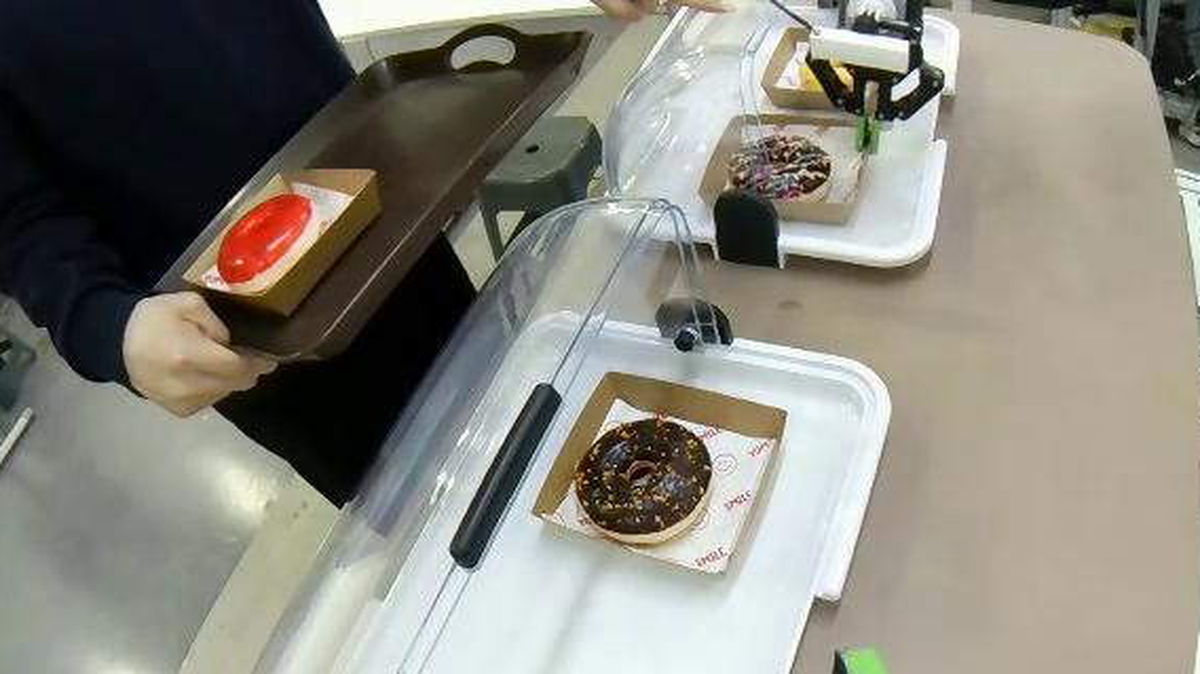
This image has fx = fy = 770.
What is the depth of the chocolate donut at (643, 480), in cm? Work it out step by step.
Physical span ≈ 9.2 cm
Edge pixels: (575, 480), (710, 480)
Span in pixels = 710 - 575 = 135 px
Distance from the camera = focal length * physical span / span in pixels = 770 * 9.2 / 135 = 52.5 cm
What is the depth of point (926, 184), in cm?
61.1
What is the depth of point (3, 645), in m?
1.829
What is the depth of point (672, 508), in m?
0.494
